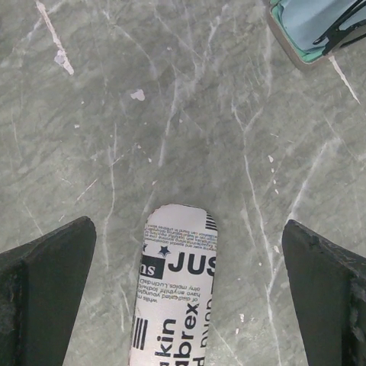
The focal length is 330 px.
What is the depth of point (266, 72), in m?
0.31
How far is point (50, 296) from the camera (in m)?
0.11
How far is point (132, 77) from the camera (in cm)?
30.8
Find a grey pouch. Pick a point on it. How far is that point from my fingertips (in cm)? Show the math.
Where the fingertips would meet: at (186, 223), depth ≈ 14.9 cm
Grey pouch: at (179, 305), depth ≈ 25.7 cm
Forward = object depth − fingertip depth = 25.7 − 14.9 = 10.8 cm
Right of the fingertips ≈ -1.0 cm
Down from the fingertips ≈ 7.6 cm
Total distance = √(forward² + right² + down²) = √(10.8² + (-1.0)² + 7.6²) = 13.2 cm
